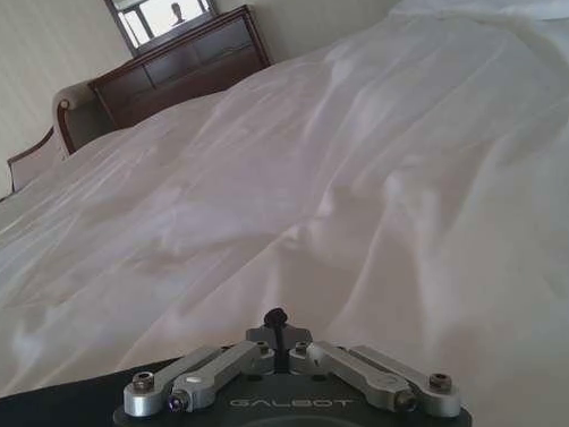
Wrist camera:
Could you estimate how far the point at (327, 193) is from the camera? 15.2 in or so.
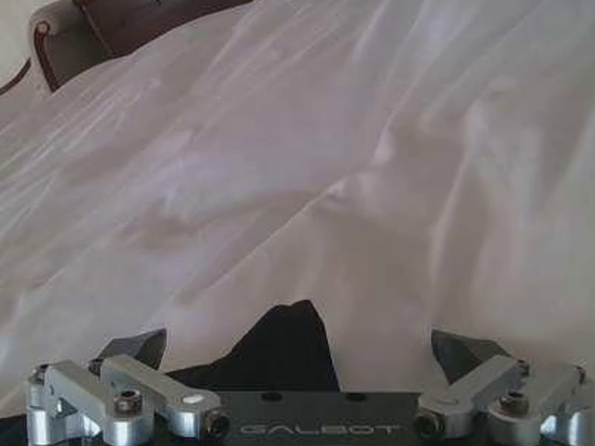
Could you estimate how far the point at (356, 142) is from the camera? 15.0 in or so.
